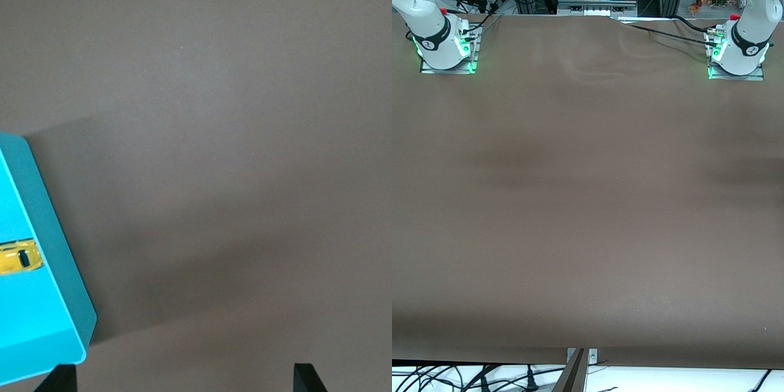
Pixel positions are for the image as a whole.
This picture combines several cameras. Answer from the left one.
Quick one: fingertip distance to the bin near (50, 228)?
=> ~0.394 m
